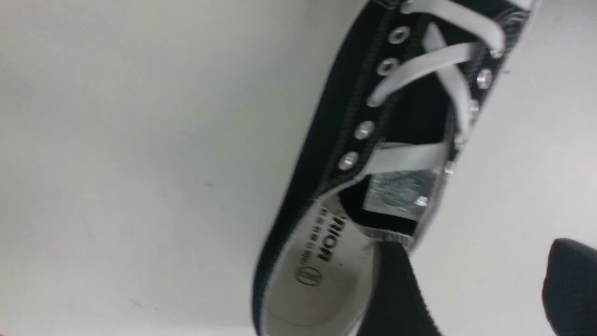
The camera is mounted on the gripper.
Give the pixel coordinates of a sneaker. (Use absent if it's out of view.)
x=372, y=140
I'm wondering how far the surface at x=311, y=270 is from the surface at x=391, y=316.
Around 184 mm.
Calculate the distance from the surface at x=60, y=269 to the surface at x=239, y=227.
Around 121 mm.
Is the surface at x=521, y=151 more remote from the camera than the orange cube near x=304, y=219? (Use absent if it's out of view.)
absent
